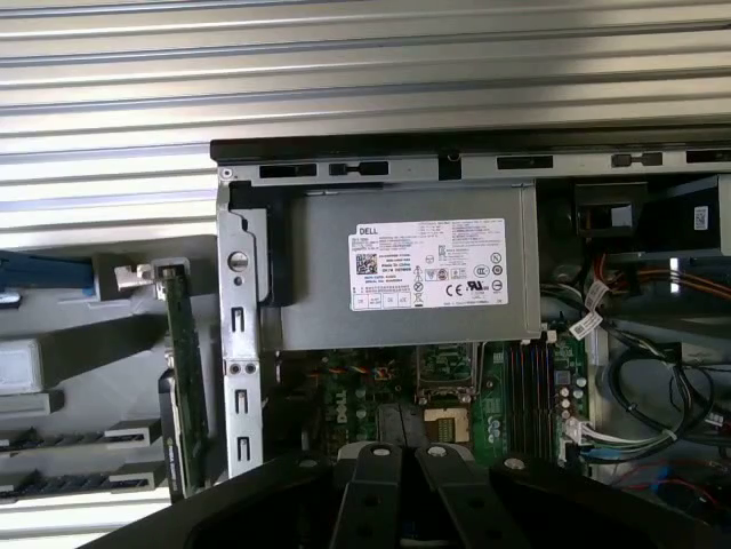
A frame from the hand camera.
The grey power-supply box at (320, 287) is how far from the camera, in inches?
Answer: Approx. 8.8 in.
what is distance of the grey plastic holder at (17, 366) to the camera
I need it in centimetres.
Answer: Approx. 23.5 cm.
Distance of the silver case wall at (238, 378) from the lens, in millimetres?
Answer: Approx. 207 mm.
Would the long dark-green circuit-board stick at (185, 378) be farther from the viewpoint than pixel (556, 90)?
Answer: No.
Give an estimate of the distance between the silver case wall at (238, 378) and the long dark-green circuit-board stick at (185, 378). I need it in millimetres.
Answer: Approx. 129 mm.
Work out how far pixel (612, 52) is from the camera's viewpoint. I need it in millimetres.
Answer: Approx. 370 mm.
